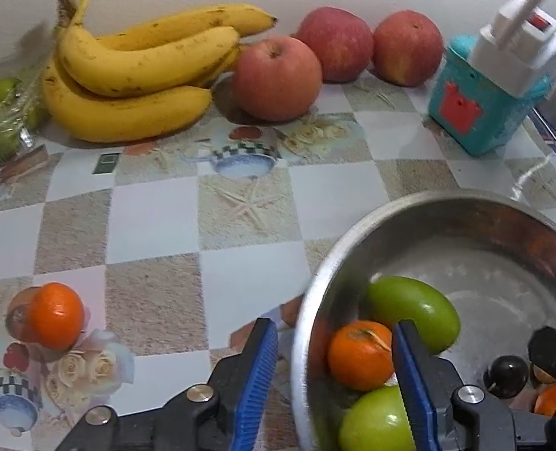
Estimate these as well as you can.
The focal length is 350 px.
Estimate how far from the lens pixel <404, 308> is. approximately 171 millimetres
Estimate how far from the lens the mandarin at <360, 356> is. approximately 157 millimetres
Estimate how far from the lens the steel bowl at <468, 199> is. approximately 206 millimetres
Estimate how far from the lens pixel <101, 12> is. approximately 296 millimetres
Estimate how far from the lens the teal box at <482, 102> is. approximately 232 millimetres
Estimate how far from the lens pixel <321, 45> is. approximately 287 millimetres
